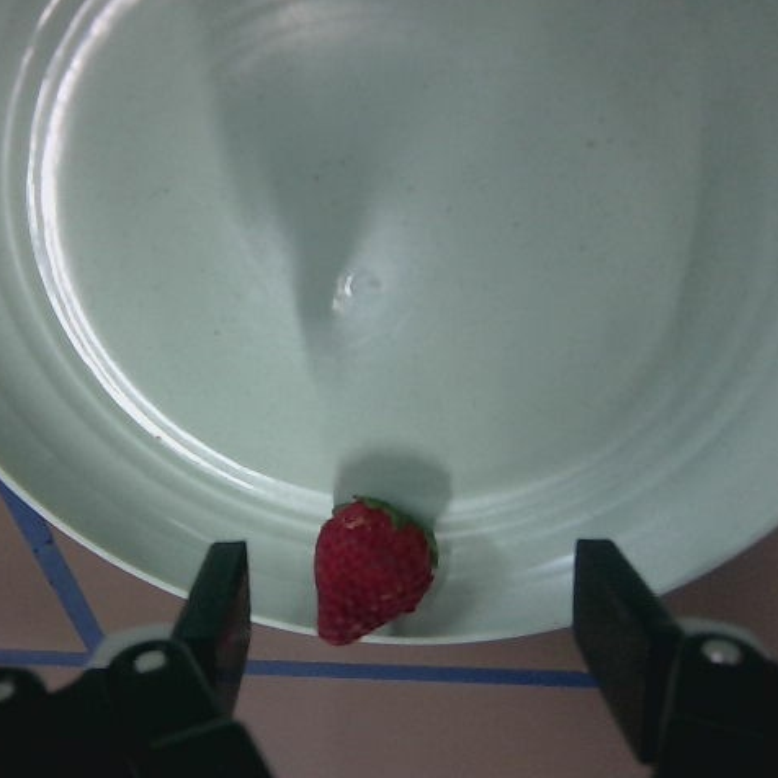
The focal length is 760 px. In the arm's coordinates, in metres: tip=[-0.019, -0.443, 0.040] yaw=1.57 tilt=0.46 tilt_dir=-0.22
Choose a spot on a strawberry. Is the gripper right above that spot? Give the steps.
Strawberry: pixel (375, 556)
Where the gripper would land: (422, 449)
Gap right in the image ~ -0.010 m
Gap up in the image ~ -0.020 m
Image right, in the arm's axes = (cos(yaw), sin(yaw)) = (cos(1.57), sin(1.57)) = (0.001, 1.000)
Image up, in the arm's axes = (-sin(yaw), cos(yaw)) = (-1.000, 0.001)
Move = gap right * image right + gap up * image up = -0.010 * (0.001, 1.000) + (-0.020) * (-1.000, 0.001) = (0.020, -0.010) m
Target = tip + move = (-0.019, -0.443) + (0.020, -0.010) = (0.001, -0.453) m
Length of the move = sqrt(0.020**2 + (-0.010)**2) = 0.022 m
Lined up (within 0.02 m)? 0.022 >= 0.02, so no
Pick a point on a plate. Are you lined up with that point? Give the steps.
Plate: pixel (505, 267)
Where the gripper would land: (422, 449)
Gap right in the image ~ 0.015 m
Gap up in the image ~ 0.051 m
Image right, in the arm's axes = (cos(yaw), sin(yaw)) = (cos(1.57), sin(1.57)) = (0.001, 1.000)
Image up, in the arm's axes = (-sin(yaw), cos(yaw)) = (-1.000, 0.001)
Move = gap right * image right + gap up * image up = 0.015 * (0.001, 1.000) + 0.051 * (-1.000, 0.001) = (-0.051, 0.015) m
Target = tip + move = (-0.019, -0.443) + (-0.051, 0.015) = (-0.070, -0.428) m
Length of the move = sqrt((-0.051)**2 + 0.015**2) = 0.053 m
Lined up (within 0.02 m)? 0.053 >= 0.02, so no
